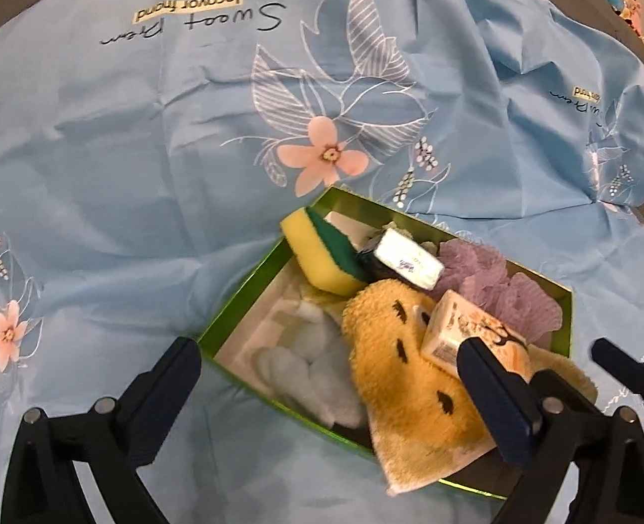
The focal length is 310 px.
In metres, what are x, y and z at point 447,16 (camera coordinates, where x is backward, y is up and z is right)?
(-0.204, 0.233, 0.118)

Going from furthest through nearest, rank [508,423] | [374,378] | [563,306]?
1. [563,306]
2. [374,378]
3. [508,423]

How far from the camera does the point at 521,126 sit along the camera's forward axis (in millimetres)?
342

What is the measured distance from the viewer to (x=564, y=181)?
410mm

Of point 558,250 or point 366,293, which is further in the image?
point 558,250

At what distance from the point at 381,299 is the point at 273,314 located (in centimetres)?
14.0

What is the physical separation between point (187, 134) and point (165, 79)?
0.185 feet

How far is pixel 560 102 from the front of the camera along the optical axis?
28.9cm

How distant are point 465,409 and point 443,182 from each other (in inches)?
11.35

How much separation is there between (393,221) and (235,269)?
0.567ft

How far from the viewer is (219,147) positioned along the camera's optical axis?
24.8cm

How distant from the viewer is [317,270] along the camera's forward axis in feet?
0.727

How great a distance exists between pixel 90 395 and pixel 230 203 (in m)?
0.250

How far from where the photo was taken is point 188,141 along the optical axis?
23.8 centimetres

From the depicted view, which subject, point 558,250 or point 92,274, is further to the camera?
point 558,250

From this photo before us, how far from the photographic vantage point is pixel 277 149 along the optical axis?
258mm

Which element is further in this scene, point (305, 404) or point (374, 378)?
point (305, 404)

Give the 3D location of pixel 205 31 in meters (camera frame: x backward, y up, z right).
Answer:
(-0.195, 0.196, -0.103)

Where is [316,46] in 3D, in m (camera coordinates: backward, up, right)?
(-0.217, 0.185, -0.006)

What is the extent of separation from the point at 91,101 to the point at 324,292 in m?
0.273

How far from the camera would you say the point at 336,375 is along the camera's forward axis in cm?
18.1

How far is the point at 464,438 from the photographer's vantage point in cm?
13.4

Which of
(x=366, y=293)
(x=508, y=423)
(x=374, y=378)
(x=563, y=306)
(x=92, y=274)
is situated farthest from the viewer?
(x=92, y=274)
